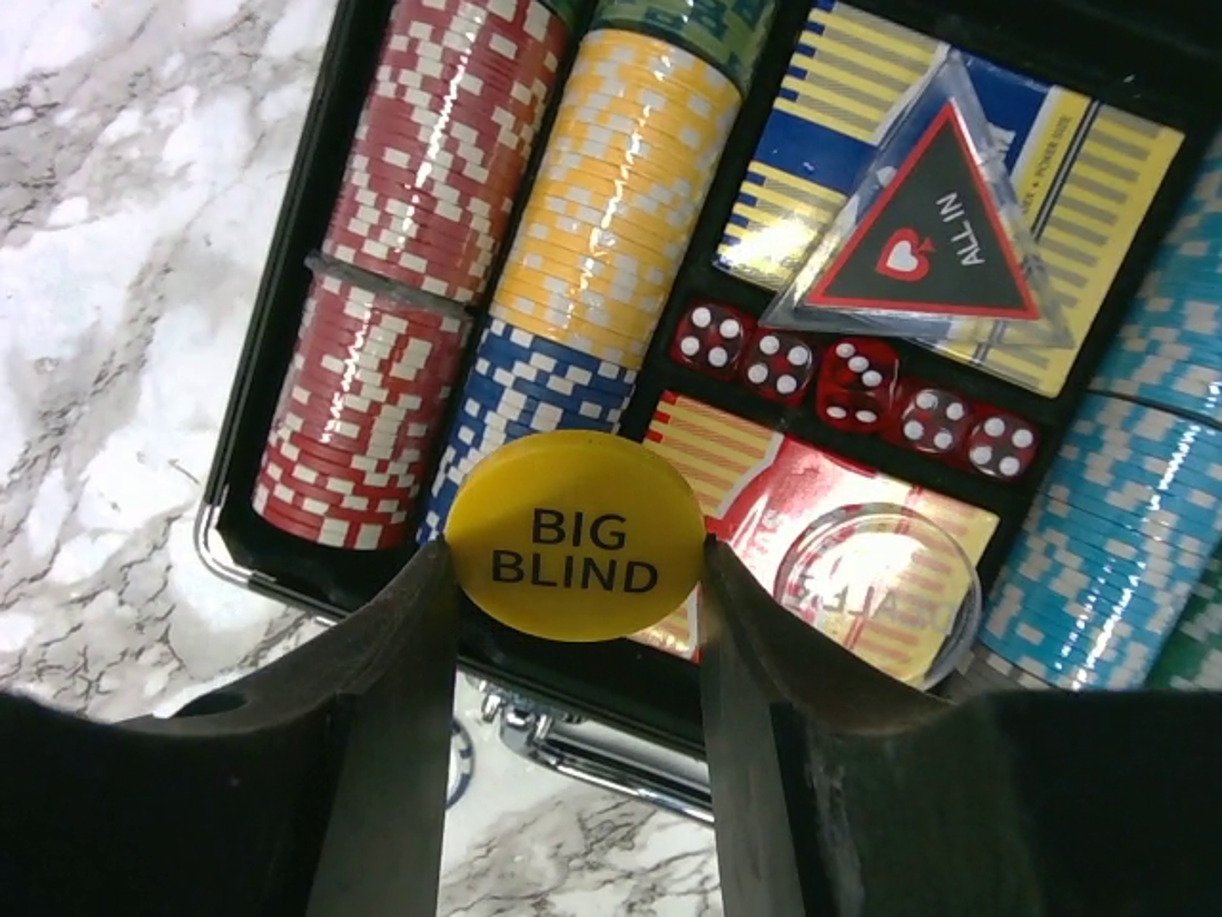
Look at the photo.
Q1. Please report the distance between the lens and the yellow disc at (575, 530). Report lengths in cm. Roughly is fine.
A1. 14 centimeters or so.

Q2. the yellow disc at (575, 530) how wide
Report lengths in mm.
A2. Around 49 millimeters across.

